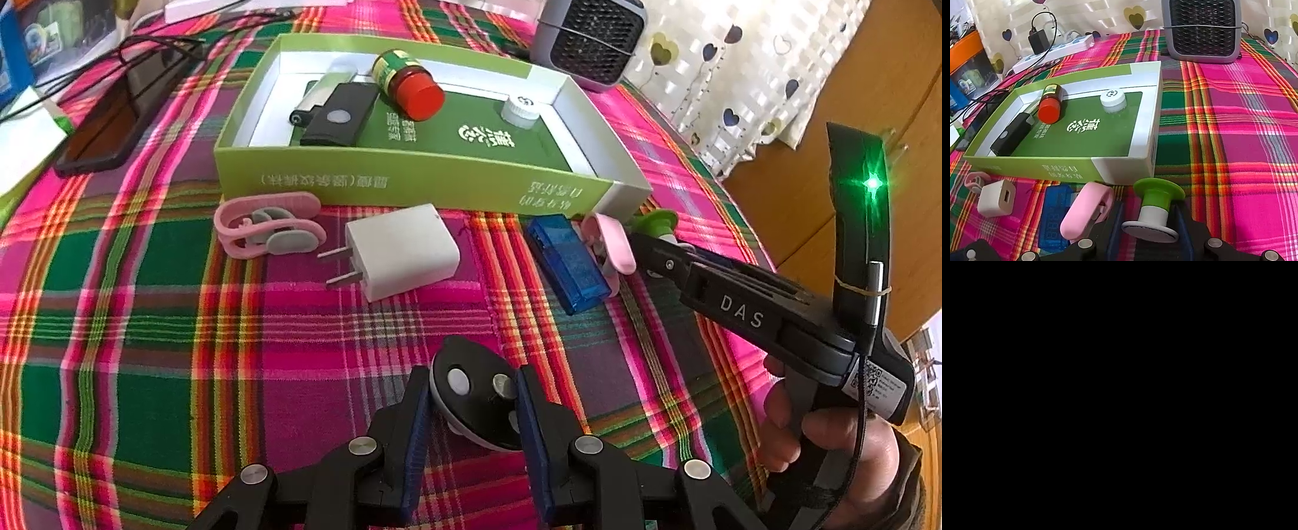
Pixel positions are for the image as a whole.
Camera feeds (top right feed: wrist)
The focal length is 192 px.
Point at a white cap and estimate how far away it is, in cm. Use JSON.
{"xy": [1112, 101], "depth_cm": 19.1}
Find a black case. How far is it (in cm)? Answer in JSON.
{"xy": [1013, 135], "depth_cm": 18.9}
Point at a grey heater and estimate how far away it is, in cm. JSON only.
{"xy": [1200, 27], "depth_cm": 21.6}
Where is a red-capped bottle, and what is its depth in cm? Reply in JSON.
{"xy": [1051, 103], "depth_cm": 19.8}
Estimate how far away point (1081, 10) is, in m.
0.394
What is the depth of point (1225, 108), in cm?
18.9
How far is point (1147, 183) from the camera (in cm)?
11.3
